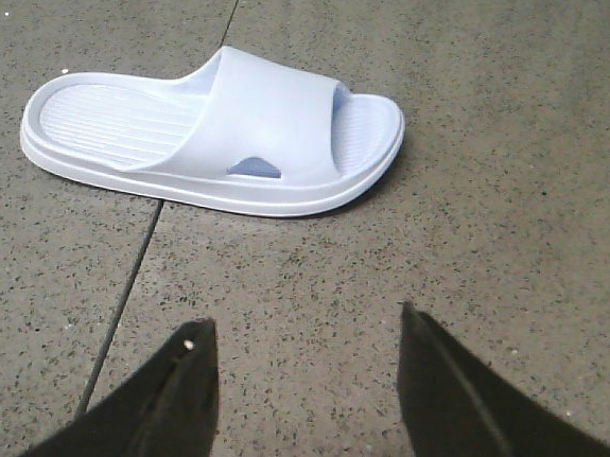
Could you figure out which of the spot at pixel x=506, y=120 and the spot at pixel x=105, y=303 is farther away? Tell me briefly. I'd go with the spot at pixel x=506, y=120.
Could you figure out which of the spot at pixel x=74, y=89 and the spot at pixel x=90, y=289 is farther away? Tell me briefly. I'd go with the spot at pixel x=74, y=89.
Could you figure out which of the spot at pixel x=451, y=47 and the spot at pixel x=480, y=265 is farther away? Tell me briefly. I'd go with the spot at pixel x=451, y=47.
